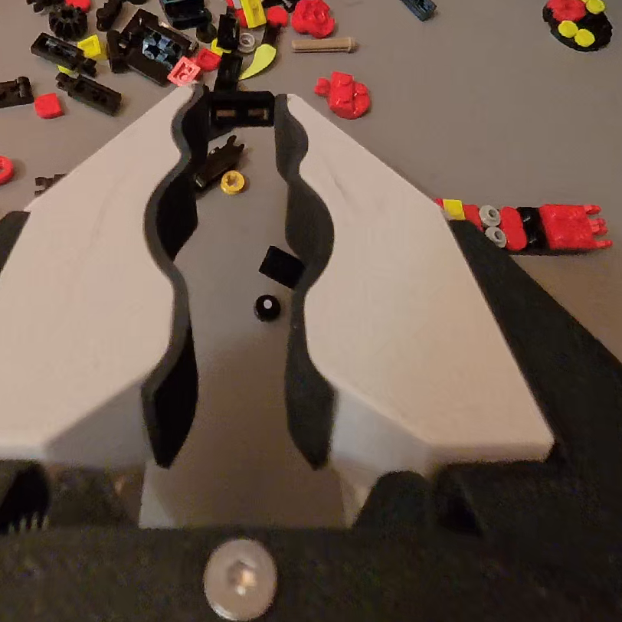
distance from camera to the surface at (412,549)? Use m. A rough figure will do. 0.06 m
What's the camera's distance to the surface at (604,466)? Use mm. 72 mm
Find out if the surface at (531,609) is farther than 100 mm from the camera nope
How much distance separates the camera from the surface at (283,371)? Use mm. 192 mm
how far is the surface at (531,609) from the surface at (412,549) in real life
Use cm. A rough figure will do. 1 cm
